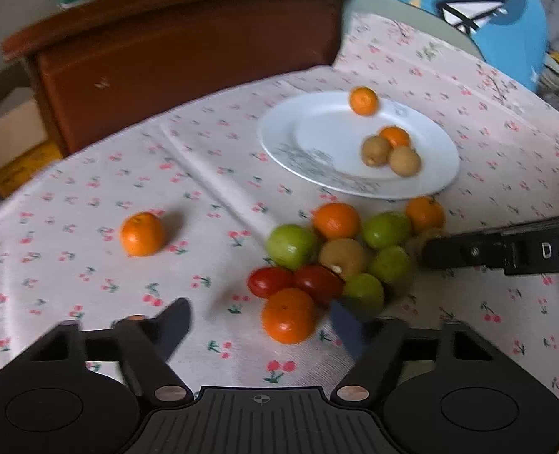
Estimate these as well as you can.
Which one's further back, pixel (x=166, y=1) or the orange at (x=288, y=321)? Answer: The farther one is pixel (x=166, y=1).
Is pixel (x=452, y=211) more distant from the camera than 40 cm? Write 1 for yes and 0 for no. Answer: 0
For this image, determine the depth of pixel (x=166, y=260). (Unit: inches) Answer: I'd estimate 8.0 in.
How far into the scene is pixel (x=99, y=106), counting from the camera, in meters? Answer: It's 0.293 m away.
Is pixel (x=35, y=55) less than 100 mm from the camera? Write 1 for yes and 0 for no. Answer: 0
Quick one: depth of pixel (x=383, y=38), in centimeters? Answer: It's roughly 39.2 cm from the lens.
